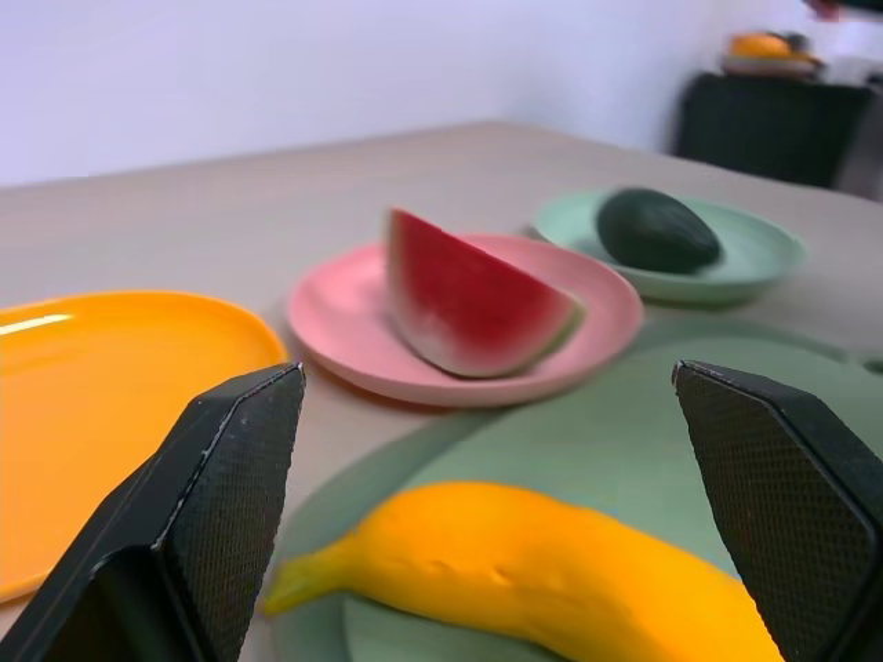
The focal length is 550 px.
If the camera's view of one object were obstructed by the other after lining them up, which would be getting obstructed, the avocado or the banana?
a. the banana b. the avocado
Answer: b.
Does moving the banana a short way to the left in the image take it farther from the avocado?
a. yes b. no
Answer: a.
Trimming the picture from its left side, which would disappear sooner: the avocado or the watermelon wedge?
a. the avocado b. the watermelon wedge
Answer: b.
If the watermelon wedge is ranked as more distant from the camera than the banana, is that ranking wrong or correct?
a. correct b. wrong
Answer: a.
